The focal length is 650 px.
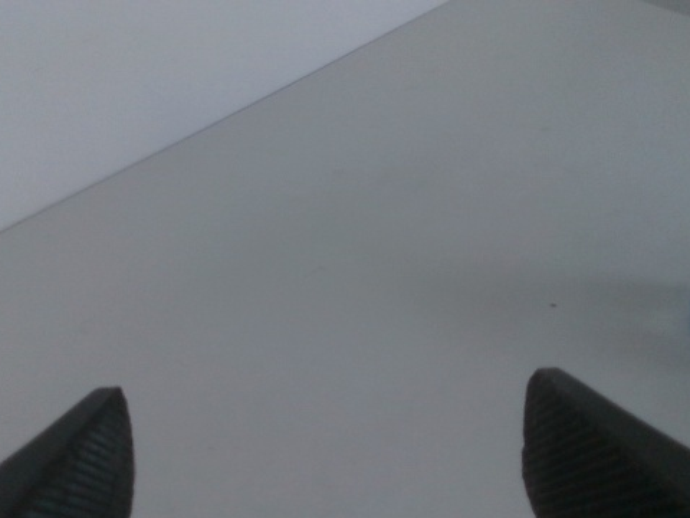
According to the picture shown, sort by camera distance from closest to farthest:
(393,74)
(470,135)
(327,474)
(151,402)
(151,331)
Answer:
(327,474), (151,402), (151,331), (470,135), (393,74)

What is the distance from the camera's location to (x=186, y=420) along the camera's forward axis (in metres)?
0.38

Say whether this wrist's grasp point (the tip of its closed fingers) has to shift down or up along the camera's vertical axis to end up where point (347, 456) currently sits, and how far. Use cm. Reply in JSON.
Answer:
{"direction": "down", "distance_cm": 7.9}

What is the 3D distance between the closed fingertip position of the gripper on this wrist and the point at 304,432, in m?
0.26

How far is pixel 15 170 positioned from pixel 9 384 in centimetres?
17.9

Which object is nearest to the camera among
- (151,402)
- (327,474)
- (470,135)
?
(327,474)

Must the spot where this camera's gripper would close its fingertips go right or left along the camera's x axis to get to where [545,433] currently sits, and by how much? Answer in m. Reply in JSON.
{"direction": "right", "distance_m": 0.034}

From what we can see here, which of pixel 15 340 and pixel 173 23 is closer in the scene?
pixel 15 340

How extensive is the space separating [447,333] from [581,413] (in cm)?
31.4

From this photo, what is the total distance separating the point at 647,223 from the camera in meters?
0.46

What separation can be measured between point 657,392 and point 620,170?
19.7 centimetres

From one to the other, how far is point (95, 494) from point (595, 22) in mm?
690

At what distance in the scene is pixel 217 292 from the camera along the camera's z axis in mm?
450

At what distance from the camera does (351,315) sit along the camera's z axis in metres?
0.42

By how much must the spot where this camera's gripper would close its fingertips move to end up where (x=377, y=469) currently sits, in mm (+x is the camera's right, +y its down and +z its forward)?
(18, 84, 231)

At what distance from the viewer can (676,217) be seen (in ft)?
1.52

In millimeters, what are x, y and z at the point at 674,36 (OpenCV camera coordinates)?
(311, -210, 631)

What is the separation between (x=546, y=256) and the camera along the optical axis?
0.45 meters

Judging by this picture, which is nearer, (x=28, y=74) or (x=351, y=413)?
(x=351, y=413)

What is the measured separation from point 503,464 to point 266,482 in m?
0.13

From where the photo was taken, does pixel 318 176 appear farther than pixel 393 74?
No

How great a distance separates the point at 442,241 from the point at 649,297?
0.445 feet

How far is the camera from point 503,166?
1.701 feet

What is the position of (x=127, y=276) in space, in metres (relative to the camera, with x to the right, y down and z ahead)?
(-0.159, 0.013, 0.470)

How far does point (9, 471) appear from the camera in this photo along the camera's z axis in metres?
0.08

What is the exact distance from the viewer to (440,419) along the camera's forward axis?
14.46 inches

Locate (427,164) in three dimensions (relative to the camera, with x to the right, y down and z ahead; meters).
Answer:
(0.067, -0.076, 0.528)
